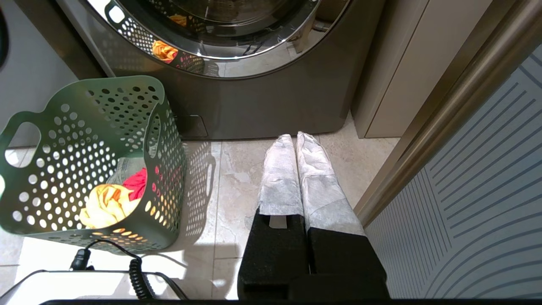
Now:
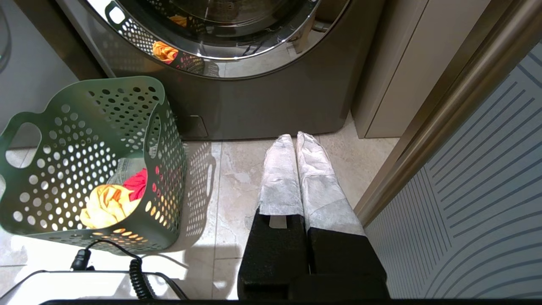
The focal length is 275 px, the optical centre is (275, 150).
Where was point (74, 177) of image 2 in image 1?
[74, 176]
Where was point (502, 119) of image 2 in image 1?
[503, 119]
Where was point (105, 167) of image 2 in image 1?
[104, 167]
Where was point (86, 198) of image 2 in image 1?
[86, 198]
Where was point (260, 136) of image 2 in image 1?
[260, 135]
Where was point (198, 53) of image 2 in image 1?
[198, 53]
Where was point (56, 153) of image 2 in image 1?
[55, 152]
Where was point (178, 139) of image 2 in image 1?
[178, 139]
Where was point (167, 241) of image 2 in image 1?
[167, 240]
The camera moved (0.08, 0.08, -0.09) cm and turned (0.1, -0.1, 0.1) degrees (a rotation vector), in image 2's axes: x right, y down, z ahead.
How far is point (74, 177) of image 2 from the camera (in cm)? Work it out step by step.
Match in image 1: (74, 176)
Lens distortion: small
With the camera's turn undone = (74, 176) rotated by (-0.1, 0.1, -0.1) degrees = (75, 177)
Parallax in x = 75 - 74 = 1 px, too small to triangulate
Depth by eye ≈ 68.9 cm
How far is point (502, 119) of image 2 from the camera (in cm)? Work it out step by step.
Match in image 1: (503, 119)
Lens distortion: small
With the camera's turn undone = (503, 119) rotated by (-0.1, 0.1, -0.1) degrees = (504, 119)
Parallax in x = 504 - 502 = 2 px, too small to triangulate
Depth by eye ≈ 27.6 cm
